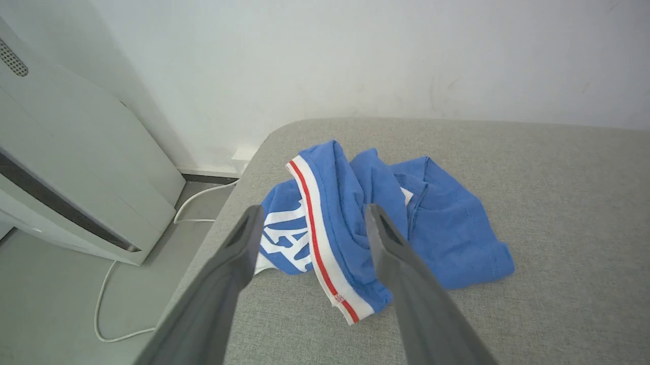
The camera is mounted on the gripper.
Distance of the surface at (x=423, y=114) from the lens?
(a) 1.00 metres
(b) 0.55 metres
b
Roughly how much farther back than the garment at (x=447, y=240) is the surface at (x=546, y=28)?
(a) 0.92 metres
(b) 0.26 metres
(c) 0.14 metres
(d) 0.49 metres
c
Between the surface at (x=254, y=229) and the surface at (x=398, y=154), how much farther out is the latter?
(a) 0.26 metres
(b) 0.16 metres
a
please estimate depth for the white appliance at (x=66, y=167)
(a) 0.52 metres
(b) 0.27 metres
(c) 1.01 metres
a
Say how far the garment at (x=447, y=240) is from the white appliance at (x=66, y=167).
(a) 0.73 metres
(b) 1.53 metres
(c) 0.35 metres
a
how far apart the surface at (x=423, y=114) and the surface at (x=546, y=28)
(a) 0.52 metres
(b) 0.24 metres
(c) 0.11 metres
b
